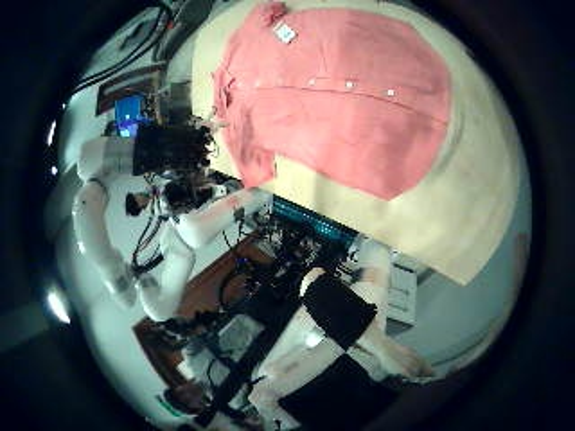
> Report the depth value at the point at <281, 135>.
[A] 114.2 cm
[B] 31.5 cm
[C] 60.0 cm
[B]
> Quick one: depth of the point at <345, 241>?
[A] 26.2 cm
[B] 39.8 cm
[B]
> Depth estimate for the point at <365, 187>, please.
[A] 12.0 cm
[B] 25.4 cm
[B]
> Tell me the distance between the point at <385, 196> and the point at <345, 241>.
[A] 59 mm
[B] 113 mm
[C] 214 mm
[C]
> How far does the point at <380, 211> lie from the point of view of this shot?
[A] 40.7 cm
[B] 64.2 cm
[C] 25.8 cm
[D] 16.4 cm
[C]
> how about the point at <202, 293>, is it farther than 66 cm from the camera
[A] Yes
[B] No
[A]
